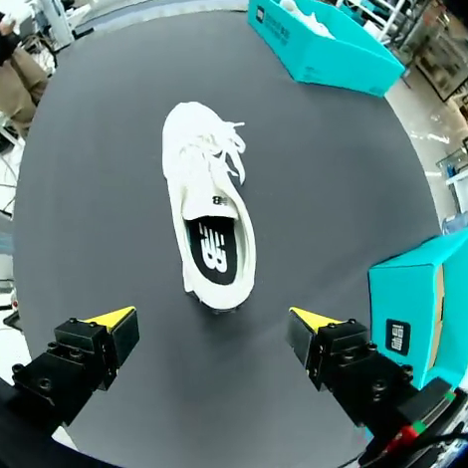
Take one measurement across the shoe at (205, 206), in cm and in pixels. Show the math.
Real size ≈ 7.2 cm
Opposite edges: (171, 210), (243, 202)
Size in pixels = √((243 - 171)² + (210 - 202)²) = 72 px
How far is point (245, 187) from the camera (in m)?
0.297
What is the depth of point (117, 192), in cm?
29.7
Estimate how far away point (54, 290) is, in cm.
27.2
